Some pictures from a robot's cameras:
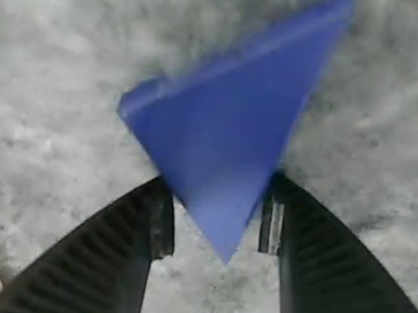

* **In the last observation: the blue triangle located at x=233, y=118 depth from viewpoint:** 11 cm
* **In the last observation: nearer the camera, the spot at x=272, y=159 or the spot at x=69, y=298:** The spot at x=69, y=298
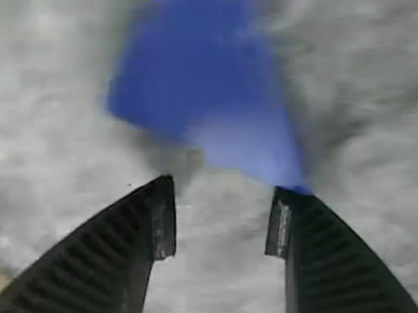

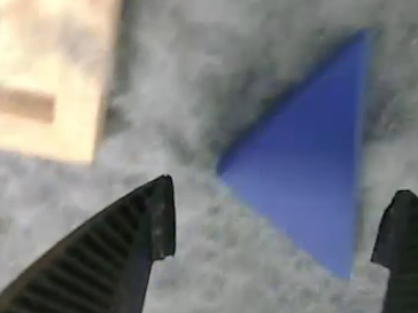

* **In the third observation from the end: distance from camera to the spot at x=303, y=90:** 11 cm
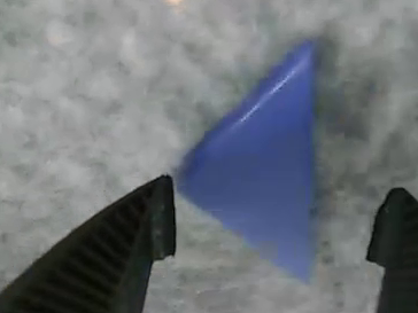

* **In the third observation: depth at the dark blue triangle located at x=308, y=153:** 12 cm
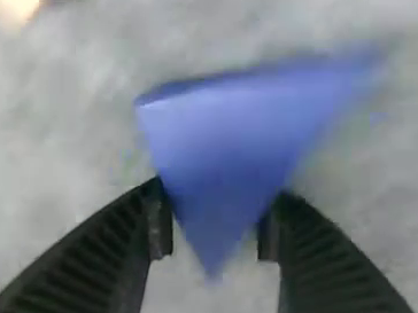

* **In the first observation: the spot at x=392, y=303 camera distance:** 9 cm
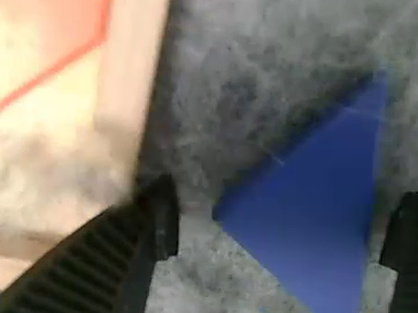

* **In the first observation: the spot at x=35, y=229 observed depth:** 14 cm
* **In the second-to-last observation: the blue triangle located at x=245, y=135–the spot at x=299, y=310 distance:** 4 cm
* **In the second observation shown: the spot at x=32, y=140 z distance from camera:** 12 cm
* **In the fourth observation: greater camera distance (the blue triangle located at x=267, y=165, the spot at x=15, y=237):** The spot at x=15, y=237
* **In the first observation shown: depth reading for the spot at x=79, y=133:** 12 cm
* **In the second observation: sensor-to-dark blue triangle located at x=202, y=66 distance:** 11 cm
